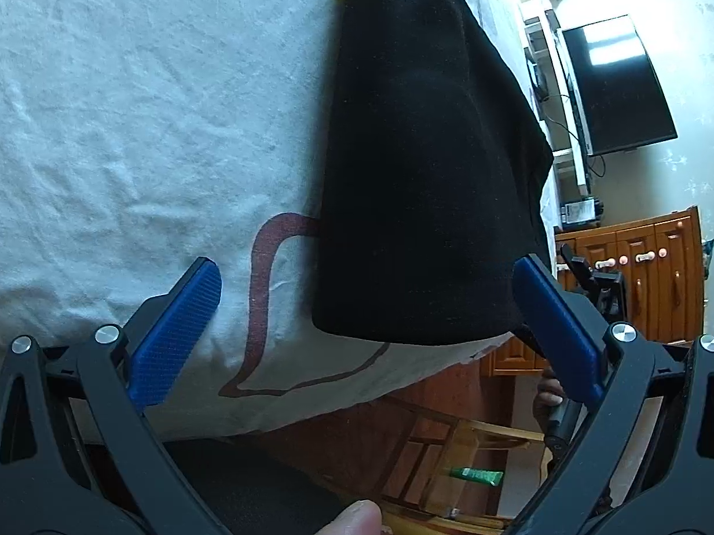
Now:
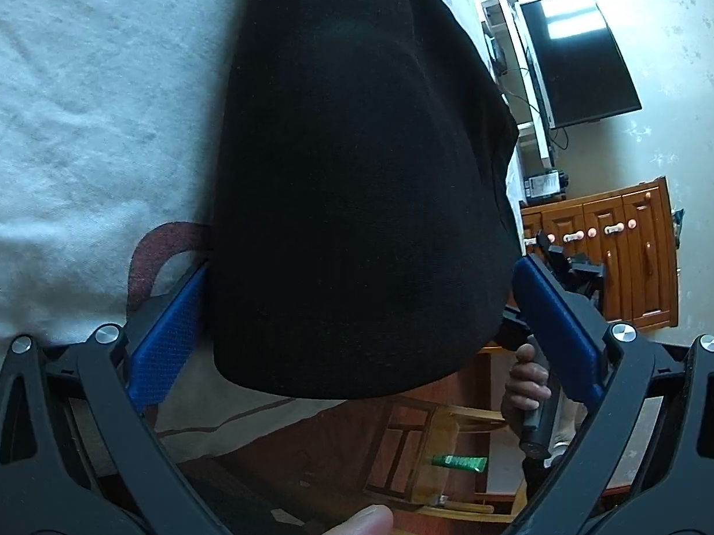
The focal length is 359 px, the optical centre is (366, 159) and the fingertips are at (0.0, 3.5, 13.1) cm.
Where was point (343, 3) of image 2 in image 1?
[420, 55]
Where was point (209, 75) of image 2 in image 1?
[311, 103]
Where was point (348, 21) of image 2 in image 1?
[425, 69]
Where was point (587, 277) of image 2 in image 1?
[605, 284]
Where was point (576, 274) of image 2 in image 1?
[596, 282]
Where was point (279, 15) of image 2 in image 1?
[370, 60]
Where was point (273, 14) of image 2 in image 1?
[364, 59]
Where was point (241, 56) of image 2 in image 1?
[344, 92]
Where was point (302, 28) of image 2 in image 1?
[389, 72]
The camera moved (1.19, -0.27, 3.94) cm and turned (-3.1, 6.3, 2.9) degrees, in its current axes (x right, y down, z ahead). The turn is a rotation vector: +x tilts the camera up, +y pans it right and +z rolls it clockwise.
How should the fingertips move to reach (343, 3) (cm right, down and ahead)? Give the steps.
Same point in image 1: (420, 55)
Lens distortion: too large to triangulate
Depth ≈ 12.8 cm
Right of the camera ≈ -0.9 cm
Down from the camera ≈ -6.0 cm
Offset = (right, down, depth) - fingertips = (-0.9, -6.0, 12.8) - (0.0, 3.5, 13.1) = (-0.9, -9.5, -0.3) cm
Between the fingers? no
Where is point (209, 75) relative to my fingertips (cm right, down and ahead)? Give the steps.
Same point in image 1: (311, 103)
Lens distortion: too large to triangulate
Depth ≈ 11.7 cm
Right of the camera ≈ -5.6 cm
Down from the camera ≈ -3.0 cm
Offset = (right, down, depth) - fingertips = (-5.6, -3.0, 11.7) - (0.0, 3.5, 13.1) = (-5.6, -6.5, -1.4) cm
Between the fingers? no
